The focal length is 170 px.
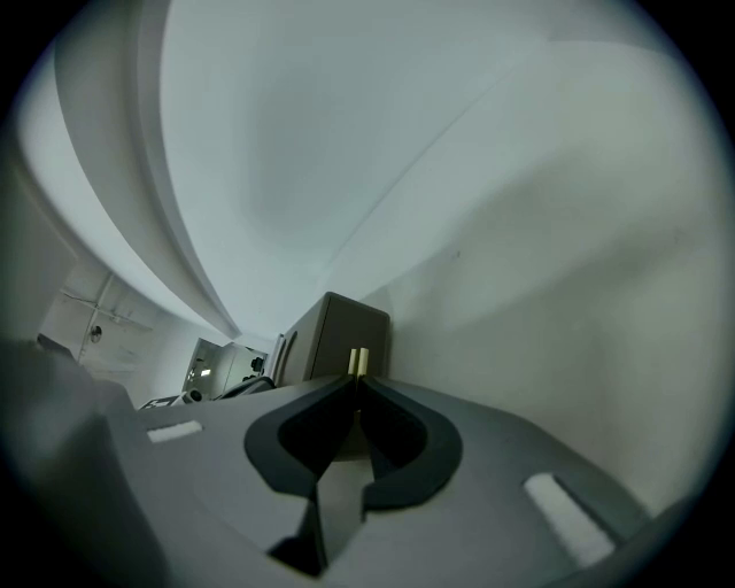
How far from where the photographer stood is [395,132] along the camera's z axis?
213 mm

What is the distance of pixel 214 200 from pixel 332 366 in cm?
55.2

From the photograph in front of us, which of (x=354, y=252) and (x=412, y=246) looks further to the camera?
(x=354, y=252)

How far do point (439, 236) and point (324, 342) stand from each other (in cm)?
13.4

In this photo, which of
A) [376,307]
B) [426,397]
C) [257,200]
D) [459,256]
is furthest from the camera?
[257,200]

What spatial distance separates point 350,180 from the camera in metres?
0.300

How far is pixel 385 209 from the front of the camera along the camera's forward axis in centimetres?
28.9

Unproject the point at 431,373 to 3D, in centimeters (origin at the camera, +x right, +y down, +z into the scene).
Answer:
(4.5, 5.5, 10.5)

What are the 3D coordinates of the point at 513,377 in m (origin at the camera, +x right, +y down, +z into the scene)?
(0.072, 0.041, 0.062)

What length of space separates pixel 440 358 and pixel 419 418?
0.166ft

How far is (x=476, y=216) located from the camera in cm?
11.6

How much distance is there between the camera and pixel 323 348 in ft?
0.404

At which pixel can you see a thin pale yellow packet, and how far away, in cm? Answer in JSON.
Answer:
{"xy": [357, 361], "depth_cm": 11.1}

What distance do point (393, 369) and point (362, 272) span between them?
17.0cm

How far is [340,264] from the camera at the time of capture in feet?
1.369

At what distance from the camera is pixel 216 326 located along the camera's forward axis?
1.627 meters

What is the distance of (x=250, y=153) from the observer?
256 millimetres

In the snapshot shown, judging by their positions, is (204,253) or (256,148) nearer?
(256,148)
